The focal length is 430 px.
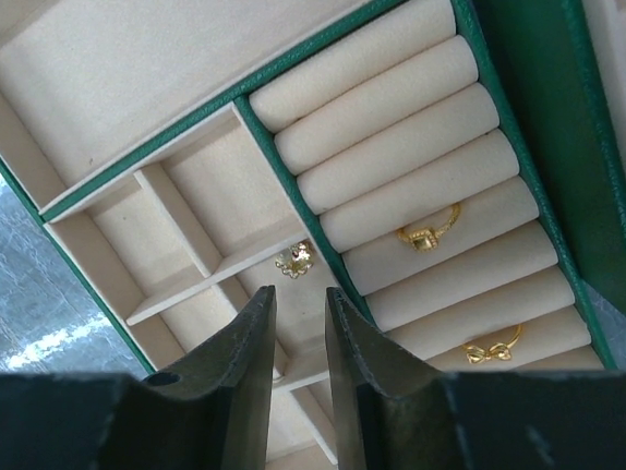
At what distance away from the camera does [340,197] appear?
0.137 m

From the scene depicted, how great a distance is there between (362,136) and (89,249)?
109mm

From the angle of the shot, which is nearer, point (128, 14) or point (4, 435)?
point (4, 435)

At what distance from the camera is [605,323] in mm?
162

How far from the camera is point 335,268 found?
0.468ft

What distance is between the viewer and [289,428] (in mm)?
190

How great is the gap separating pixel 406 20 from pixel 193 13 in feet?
0.227

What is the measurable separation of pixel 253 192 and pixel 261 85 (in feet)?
0.134

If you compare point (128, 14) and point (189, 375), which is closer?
point (189, 375)

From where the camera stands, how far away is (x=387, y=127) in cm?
13.1

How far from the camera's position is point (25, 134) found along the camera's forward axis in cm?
15.6

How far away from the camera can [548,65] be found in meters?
0.097

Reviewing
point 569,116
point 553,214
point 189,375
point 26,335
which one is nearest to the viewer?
point 189,375

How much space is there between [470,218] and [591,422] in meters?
0.109

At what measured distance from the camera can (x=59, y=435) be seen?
0.101ft

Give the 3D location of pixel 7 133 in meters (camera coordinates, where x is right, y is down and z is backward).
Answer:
(-0.110, -0.037, -0.151)

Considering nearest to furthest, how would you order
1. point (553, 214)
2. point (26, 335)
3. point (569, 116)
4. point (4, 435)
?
point (4, 435), point (569, 116), point (553, 214), point (26, 335)

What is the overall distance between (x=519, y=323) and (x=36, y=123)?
18.8 cm

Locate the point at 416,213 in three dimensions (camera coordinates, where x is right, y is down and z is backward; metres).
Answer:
(0.033, -0.007, -0.136)

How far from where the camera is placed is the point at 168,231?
0.165m

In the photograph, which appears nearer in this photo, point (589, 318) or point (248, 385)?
point (248, 385)

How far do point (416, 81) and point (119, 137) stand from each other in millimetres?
106

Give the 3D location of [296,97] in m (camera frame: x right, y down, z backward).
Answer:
(-0.005, -0.041, -0.129)
